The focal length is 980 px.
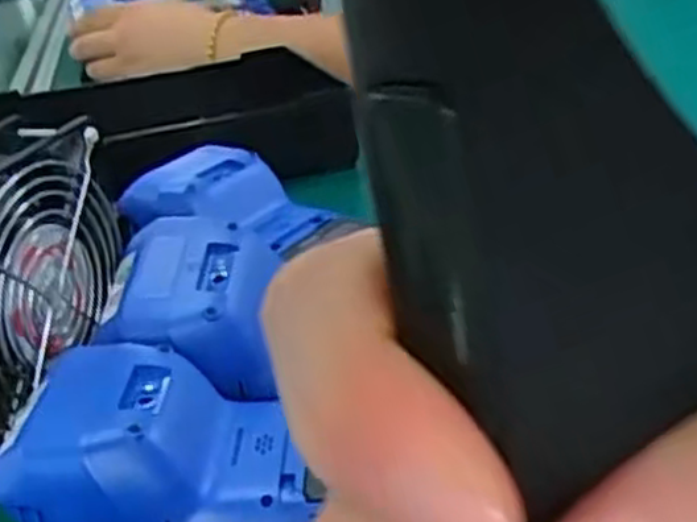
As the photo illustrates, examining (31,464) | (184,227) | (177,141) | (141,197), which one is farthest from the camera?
(177,141)

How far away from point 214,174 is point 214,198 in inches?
0.77

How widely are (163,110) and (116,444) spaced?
44.7 cm

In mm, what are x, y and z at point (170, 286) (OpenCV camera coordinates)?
(-73, 11, 403)

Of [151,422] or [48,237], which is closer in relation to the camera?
[151,422]

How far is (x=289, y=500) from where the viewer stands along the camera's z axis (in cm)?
33.7

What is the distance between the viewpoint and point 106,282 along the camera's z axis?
16.93 inches

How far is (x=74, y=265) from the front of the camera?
1.347 ft

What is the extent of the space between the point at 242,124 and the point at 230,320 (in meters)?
0.269

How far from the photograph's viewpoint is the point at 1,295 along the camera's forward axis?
375mm

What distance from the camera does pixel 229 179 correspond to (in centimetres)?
54.3

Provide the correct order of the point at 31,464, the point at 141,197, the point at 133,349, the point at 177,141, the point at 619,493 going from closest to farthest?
1. the point at 619,493
2. the point at 31,464
3. the point at 133,349
4. the point at 141,197
5. the point at 177,141

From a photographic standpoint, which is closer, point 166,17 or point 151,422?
point 151,422

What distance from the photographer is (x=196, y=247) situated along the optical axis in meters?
0.420

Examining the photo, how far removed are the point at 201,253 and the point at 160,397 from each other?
0.285ft

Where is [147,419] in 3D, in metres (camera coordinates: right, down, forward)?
(-0.070, 0.055, 0.336)

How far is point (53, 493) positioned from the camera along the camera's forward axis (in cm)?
32.0

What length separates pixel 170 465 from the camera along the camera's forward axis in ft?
1.077

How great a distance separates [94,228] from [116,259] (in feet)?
0.071

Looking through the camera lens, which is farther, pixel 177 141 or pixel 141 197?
pixel 177 141

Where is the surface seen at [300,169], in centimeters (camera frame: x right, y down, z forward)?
(-3.3, -6.1, 66.0)

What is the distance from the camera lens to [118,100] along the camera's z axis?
28.67 inches

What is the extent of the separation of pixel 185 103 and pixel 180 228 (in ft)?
1.042
